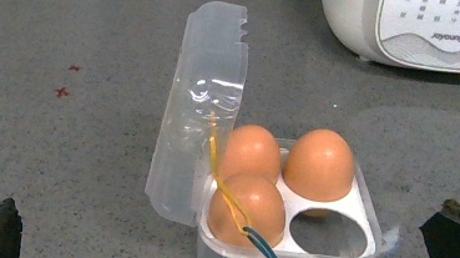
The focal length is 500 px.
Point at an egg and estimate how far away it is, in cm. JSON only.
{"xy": [319, 167], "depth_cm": 29.2}
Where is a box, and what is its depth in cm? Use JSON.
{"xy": [197, 99], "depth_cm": 22.2}
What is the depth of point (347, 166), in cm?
29.6
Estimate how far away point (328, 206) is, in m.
0.291
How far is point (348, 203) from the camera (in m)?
0.295
